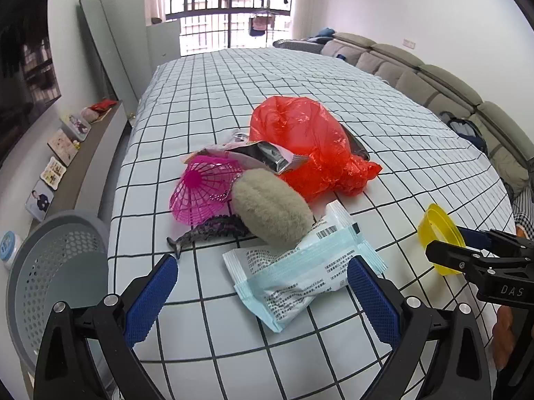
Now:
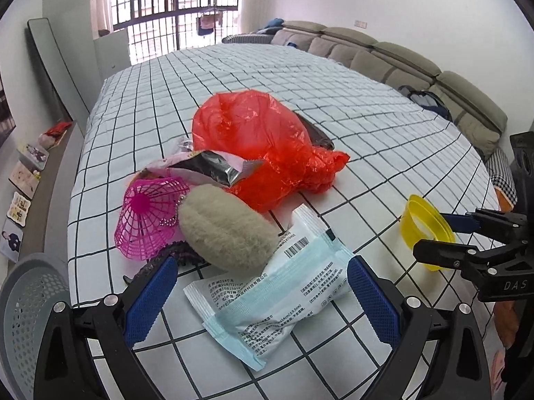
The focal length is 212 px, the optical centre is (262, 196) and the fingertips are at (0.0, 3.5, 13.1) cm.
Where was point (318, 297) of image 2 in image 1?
[338, 276]
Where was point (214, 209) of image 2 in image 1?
[266, 187]
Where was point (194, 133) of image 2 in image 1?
[252, 126]
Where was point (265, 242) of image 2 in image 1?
[303, 220]
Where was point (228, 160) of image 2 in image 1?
[281, 152]
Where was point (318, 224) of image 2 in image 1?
[347, 218]
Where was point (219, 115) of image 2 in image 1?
[276, 114]
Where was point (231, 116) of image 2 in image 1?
[286, 116]
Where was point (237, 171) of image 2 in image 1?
[287, 162]
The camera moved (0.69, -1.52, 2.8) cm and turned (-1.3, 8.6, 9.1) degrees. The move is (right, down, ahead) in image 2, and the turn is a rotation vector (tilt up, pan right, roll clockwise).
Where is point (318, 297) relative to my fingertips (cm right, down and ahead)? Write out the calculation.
Match in image 1: (338, 276)
Lens distortion: too large to triangulate
Estimated depth ≈ 11.3 cm
Right of the camera ≈ 3.4 cm
Down from the camera ≈ 6.0 cm
Offset = (right, down, depth) - fingertips = (3.4, 6.0, 11.3) - (0.0, 3.5, 13.1) = (3.4, 2.5, -1.8) cm
Is that point where the fingertips would close? no
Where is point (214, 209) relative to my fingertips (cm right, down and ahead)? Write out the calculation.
Match in image 1: (266, 187)
Lens distortion: small
Corrected for the turn = (266, 187) rotated by (1.3, -8.6, -9.1) degrees = (232, 184)
Shift in y = 184 - 209 = -25 px
Pixels from centre = 184 - 196 = -12 px
Depth = (focal length × move down - pixels from centre × move ahead) / shift = (212 × (-1.52) - (-12) × 2.8) / (-25) = (-322.24 - (-33.6)) / (-25) = -288.64 / (-25) = 11.5 cm
Right of the camera = (x - centre x) × depth / focal length = (214 - 262) × 11.5 / 212 = -2.6 cm
Down from the camera = (y - centre y) × depth / focal length = (209 - 196) × 11.5 / 212 = 0.7 cm
Offset = (right, down, depth) - fingertips = (-2.6, 0.7, 11.5) - (0.0, 3.5, 13.1) = (-2.6, -2.8, -1.6) cm
Is that point where the fingertips would close? no
